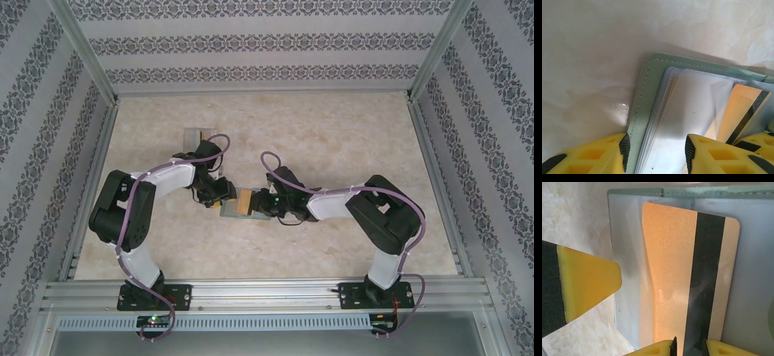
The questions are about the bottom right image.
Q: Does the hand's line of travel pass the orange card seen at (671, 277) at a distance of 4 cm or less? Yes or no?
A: yes
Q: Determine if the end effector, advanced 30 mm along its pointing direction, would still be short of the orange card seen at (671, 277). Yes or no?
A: no
